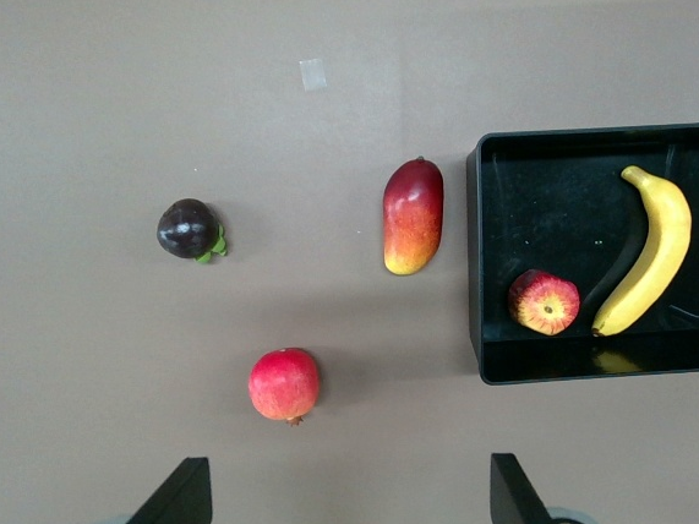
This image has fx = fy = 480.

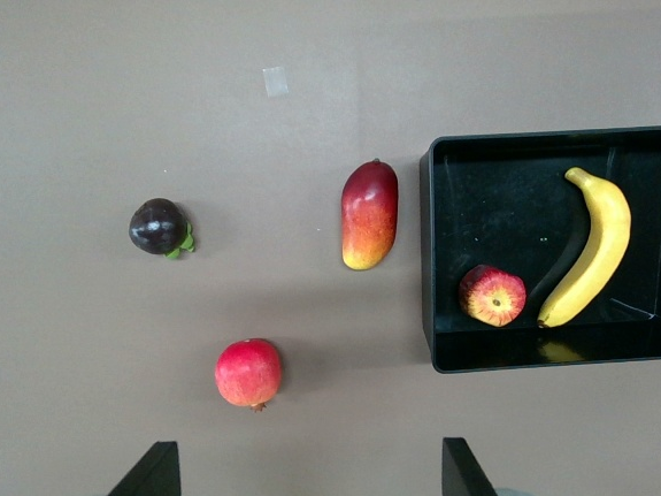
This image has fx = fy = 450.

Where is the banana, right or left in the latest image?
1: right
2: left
1
